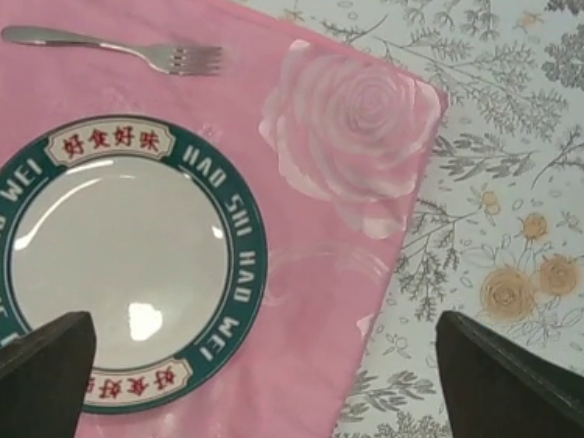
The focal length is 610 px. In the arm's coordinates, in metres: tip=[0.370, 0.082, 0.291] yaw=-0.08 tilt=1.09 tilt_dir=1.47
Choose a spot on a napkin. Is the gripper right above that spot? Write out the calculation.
Napkin: pixel (324, 125)
Where the gripper would land: (255, 362)
Offset right in the image ≈ 0.049 m
Offset up in the image ≈ 0.166 m
Image right, in the arm's axes = (cos(yaw), sin(yaw)) = (cos(-0.08), sin(-0.08)) = (0.997, -0.080)
Image up, in the arm's axes = (-sin(yaw), cos(yaw)) = (0.080, 0.997)
Move = offset right · image right + offset up · image up = 0.049 · (0.997, -0.080) + 0.166 · (0.080, 0.997) = (0.062, 0.162) m
Target = tip + move = (0.370, 0.082) + (0.062, 0.162) = (0.432, 0.244) m
Length of the move = √(0.062² + 0.162²) = 0.173 m
Lined up (within 0.02 m)? 0.173 ≥ 0.02, so no
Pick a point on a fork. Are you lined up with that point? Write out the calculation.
Fork: pixel (168, 58)
Where the gripper would land: (255, 362)
Offset right in the image ≈ -0.065 m
Offset up in the image ≈ 0.221 m
Image right, in the arm's axes = (cos(yaw), sin(yaw)) = (cos(-0.08), sin(-0.08)) = (0.997, -0.080)
Image up, in the arm's axes = (-sin(yaw), cos(yaw)) = (0.080, 0.997)
Move = offset right · image right + offset up · image up = -0.065 · (0.997, -0.080) + 0.221 · (0.080, 0.997) = (-0.047, 0.226) m
Target = tip + move = (0.370, 0.082) + (-0.047, 0.226) = (0.323, 0.308) m
Length of the move = √((-0.047)² + 0.226²) = 0.231 m
Lined up (within 0.02 m)? 0.231 ≥ 0.02, so no
